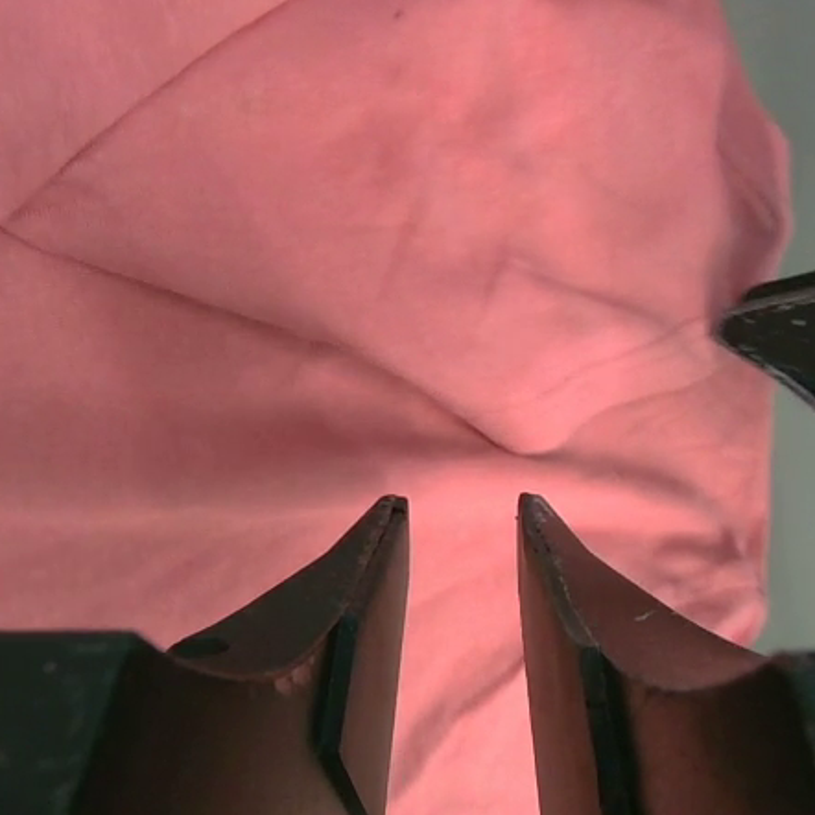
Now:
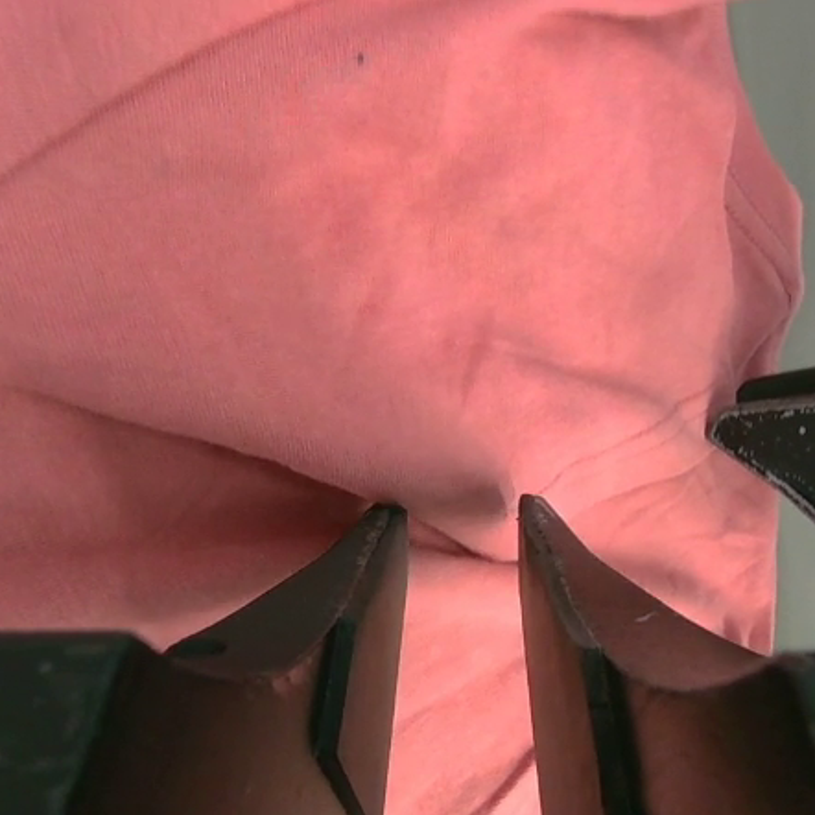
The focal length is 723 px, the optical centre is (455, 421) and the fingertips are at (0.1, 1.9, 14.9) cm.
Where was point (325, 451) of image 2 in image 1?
[373, 343]
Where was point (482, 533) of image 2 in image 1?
[502, 426]
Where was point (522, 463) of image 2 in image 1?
[535, 365]
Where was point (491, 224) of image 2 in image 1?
[508, 158]
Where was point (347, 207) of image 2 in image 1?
[389, 141]
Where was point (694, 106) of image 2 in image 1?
[685, 55]
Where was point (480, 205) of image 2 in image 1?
[499, 142]
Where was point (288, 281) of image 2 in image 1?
[342, 201]
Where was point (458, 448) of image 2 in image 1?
[480, 347]
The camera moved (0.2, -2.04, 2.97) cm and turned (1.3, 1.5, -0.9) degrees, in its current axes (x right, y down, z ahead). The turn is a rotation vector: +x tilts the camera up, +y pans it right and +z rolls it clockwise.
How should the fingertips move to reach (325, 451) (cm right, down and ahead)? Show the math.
Same point in image 1: (373, 343)
Lens distortion: small
Without the rotation = (373, 343) rotated by (-1.3, -1.5, 0.9) degrees = (355, 358)
Parallax in y = 358 - 451 = -93 px
Pixels from centre = 358 - 421 = -63 px
Depth = (focal length · move down - pixels from centre · move ahead) / parallax = (723 · (-2.04) - (-63) · 2.97) / (-93) = (-1474.92 - (-187.11)) / (-93) = -1287.81 / (-93) = 13.8 cm
Right of the camera = (x - centre x) · depth / focal length = (325 - 455) · 13.8 / 723 = -2.5 cm
Down from the camera = (y - centre y) · depth / focal length = (451 - 421) · 13.8 / 723 = 0.6 cm
From the fingertips = (right, down, depth) - fingertips = (-2.5, 0.6, 13.8) - (0.1, 1.9, 14.9) = (-2.6, -1.3, -1.1) cm
Between the fingers? maybe
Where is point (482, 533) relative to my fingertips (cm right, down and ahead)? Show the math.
Same point in image 1: (502, 426)
Lens distortion: small
Without the rotation = (502, 426) rotated by (-1.3, -1.5, 0.9) degrees = (483, 443)
Parallax in y = 443 - 533 = -90 px
Pixels from centre = 443 - 421 = 22 px
Depth = (focal length · move down - pixels from centre · move ahead) / parallax = (723 · (-2.04) - 22 · 2.97) / (-90) = (-1474.92 - 65.34) / (-90) = -1540.26 / (-90) = 17.1 cm
Right of the camera = (x - centre x) · depth / focal length = (482 - 455) · 17.1 / 723 = 0.6 cm
Down from the camera = (y - centre y) · depth / focal length = (533 - 421) · 17.1 / 723 = 2.6 cm
From the fingertips = (right, down, depth) - fingertips = (0.6, 2.6, 17.1) - (0.1, 1.9, 14.9) = (0.5, 0.7, 2.2) cm
Between the fingers? no
